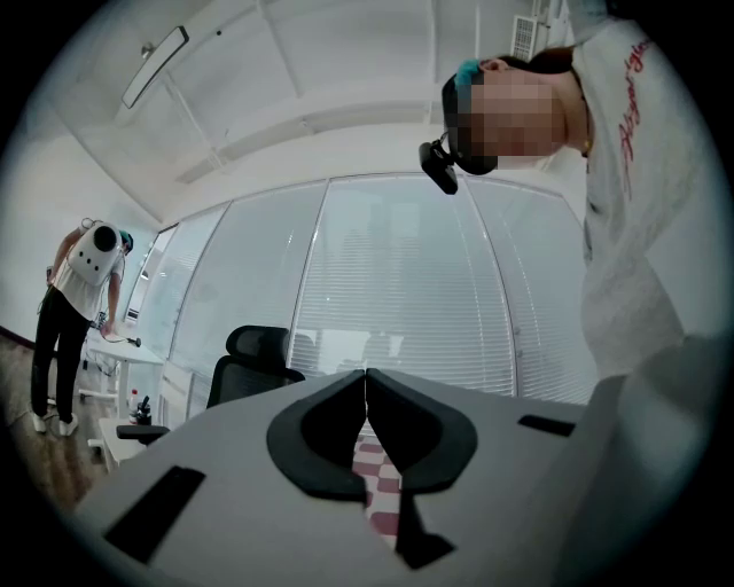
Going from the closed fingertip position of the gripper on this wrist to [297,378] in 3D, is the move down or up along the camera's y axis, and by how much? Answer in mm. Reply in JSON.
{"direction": "down", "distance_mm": 300}

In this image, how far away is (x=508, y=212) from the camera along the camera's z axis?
38.17 inches

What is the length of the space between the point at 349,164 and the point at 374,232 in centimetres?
85.8

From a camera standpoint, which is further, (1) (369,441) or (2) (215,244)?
(2) (215,244)

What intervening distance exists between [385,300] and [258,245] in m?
0.964

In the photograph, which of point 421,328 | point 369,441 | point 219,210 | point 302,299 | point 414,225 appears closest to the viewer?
point 369,441

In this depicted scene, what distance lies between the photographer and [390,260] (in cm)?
91.8

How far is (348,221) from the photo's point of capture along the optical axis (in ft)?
3.482

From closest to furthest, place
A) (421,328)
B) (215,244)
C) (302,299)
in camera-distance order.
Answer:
(421,328) → (302,299) → (215,244)

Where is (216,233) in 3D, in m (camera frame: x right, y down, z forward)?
(-1.373, -0.516, 1.256)

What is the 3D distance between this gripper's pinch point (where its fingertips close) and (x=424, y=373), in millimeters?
704

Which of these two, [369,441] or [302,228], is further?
[302,228]

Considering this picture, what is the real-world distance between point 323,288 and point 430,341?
0.592 meters

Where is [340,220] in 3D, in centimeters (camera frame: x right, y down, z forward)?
(-16.6, -44.7, 107.4)

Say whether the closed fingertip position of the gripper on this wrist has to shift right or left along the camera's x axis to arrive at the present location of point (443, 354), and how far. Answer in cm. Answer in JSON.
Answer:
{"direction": "right", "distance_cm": 33.9}

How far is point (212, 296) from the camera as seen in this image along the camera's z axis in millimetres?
982

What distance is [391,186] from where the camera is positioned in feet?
3.808

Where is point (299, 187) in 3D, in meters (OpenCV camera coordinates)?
(-0.560, -0.871, 1.300)

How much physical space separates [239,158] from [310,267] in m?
2.690

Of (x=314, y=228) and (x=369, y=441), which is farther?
(x=314, y=228)

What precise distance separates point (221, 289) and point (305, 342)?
76.6cm

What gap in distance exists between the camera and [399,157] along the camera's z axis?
129.9 centimetres

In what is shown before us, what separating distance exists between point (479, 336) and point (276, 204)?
65.25 inches

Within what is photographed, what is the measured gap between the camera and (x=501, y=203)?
1006mm

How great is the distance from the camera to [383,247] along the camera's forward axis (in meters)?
0.957

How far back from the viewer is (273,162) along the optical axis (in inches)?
63.36

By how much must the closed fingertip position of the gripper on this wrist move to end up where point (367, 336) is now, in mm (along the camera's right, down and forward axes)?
(1, 166, 672)
